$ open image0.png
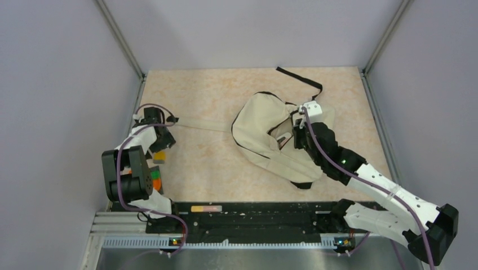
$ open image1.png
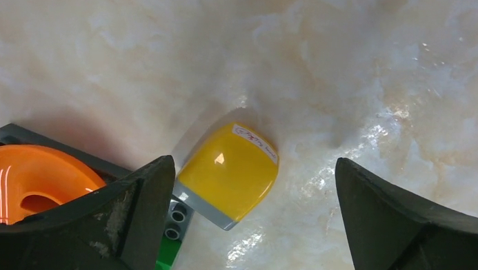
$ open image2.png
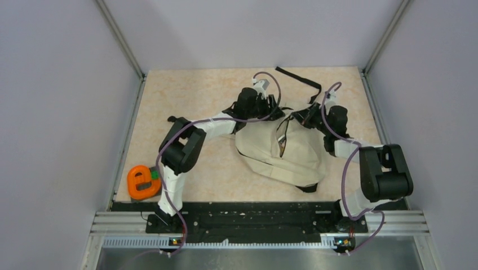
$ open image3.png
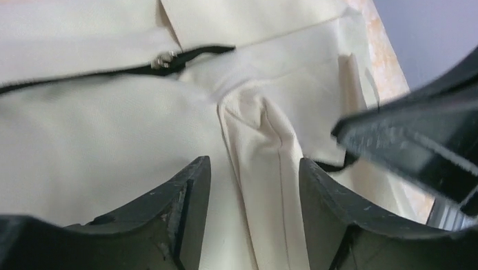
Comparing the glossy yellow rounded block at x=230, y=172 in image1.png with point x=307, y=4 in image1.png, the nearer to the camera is point x=307, y=4 in image1.png.
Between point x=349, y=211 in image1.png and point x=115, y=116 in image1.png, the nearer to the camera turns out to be point x=349, y=211 in image1.png.
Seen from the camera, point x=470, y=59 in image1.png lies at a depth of 5.0 inches.
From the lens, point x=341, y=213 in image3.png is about 3.1 inches away.
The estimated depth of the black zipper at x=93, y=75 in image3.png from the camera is 6.4 inches.
